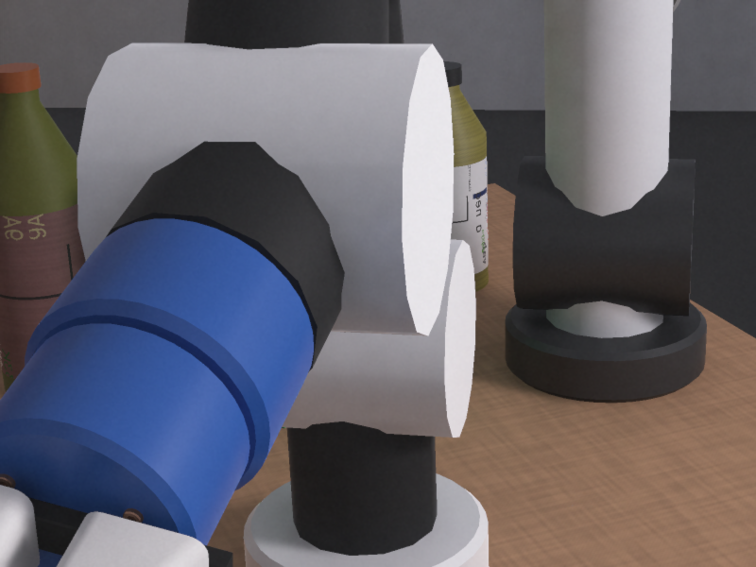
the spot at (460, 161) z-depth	107 cm
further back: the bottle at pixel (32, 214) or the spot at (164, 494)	The bottle at pixel (32, 214)
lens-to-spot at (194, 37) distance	49 cm
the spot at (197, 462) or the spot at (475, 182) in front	The spot at (197, 462)
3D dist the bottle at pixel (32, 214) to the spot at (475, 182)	34 cm
